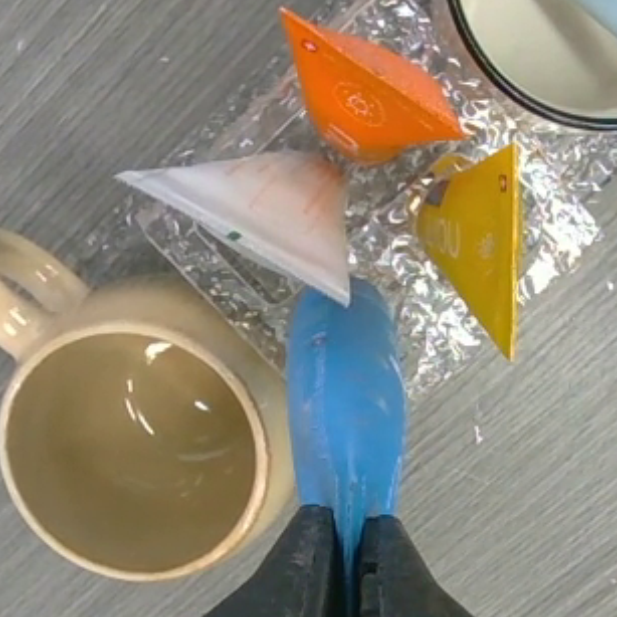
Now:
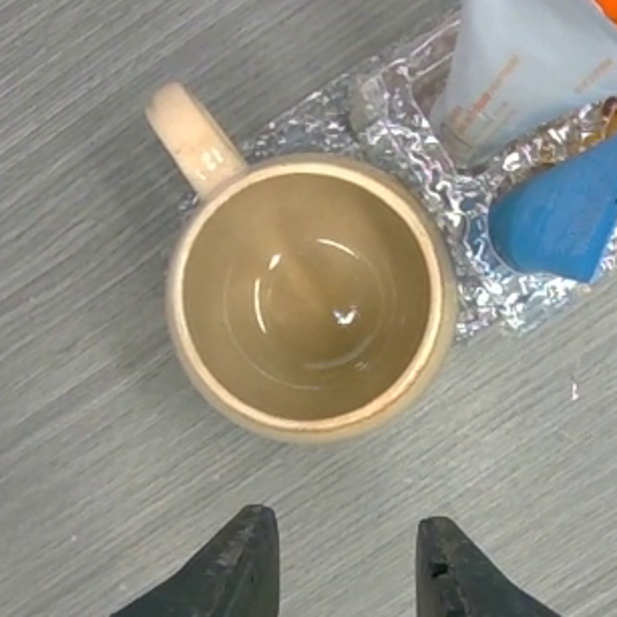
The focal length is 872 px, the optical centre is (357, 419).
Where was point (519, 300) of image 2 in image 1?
hidden
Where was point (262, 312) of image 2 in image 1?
[141, 414]
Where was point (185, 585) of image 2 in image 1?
on the gripper
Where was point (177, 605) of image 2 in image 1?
on the gripper
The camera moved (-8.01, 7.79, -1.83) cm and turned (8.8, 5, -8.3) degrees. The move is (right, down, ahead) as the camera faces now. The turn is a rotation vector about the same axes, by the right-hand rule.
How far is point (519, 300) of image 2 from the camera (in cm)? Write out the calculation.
Match in image 1: hidden, so can't triangulate
Depth by eye ~ 29.7 cm
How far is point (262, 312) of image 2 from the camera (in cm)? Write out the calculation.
Match in image 1: (141, 414)
Lens distortion: small
Corrected for the turn = (141, 414) rotated by (-8.8, -5, 8.3) degrees = (49, 512)
Disparity in x = 49 - 262 = -213 px
Pixels from centre = 49 - 357 = -308 px
Depth = (focal length * move right - pixels from centre * move ahead) / disparity = (872 * (-8.01) - (-308) * (-1.83)) / (-213) = (-6984.72 - 563.64) / (-213) = -7548.36 / (-213) = 35.4 cm
